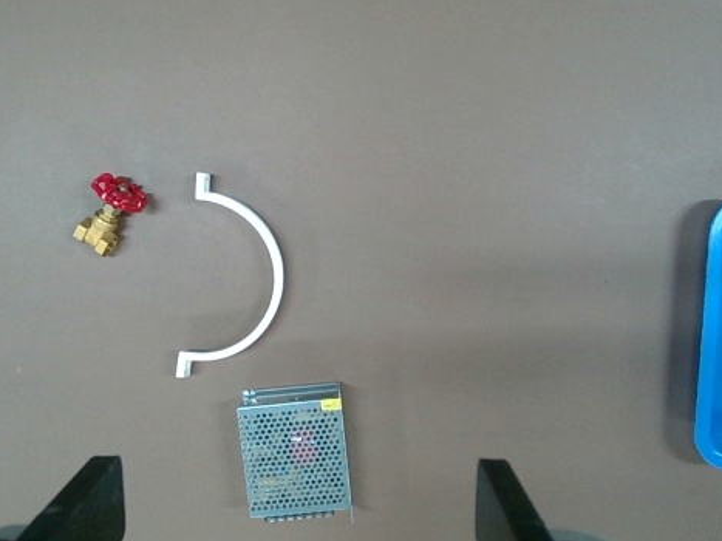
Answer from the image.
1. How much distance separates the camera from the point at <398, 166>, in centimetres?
58.5 cm
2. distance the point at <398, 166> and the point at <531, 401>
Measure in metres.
0.269 m
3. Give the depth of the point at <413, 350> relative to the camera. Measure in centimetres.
59.9 cm
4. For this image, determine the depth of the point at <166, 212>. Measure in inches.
22.8 in
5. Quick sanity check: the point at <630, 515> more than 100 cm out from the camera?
no
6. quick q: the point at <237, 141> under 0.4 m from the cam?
no
